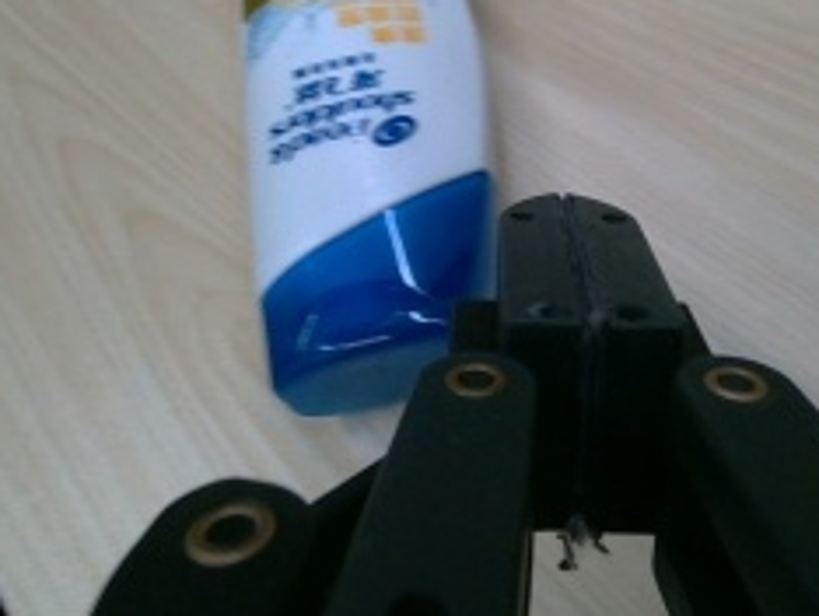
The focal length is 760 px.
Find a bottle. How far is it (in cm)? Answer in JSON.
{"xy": [348, 110], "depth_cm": 16.5}
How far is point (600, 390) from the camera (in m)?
0.075
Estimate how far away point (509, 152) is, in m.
0.197
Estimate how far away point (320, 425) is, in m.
0.166
